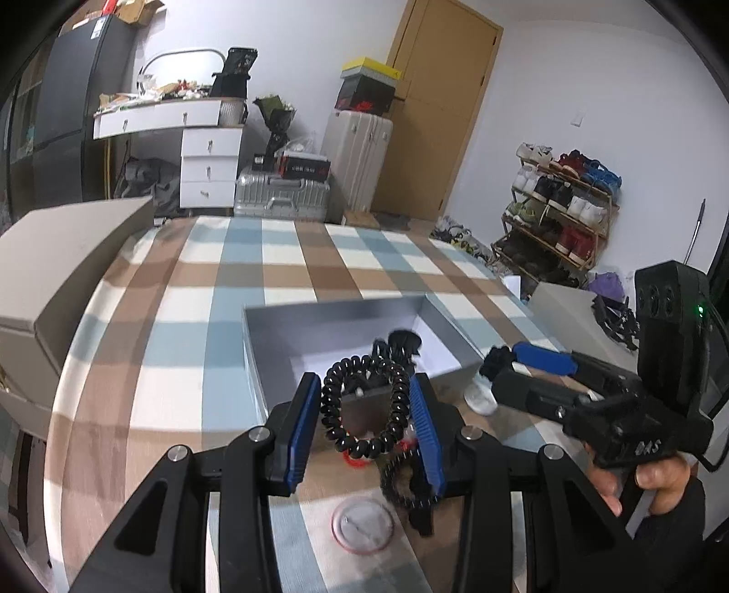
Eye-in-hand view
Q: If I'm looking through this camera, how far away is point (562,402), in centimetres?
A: 10.3 cm
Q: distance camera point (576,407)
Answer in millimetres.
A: 96 mm
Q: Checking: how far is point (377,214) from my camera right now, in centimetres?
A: 216.2 cm
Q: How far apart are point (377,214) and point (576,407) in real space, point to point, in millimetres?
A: 2224 mm
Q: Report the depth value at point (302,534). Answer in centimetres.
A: 13.5 cm
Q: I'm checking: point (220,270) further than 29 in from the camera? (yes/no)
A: No
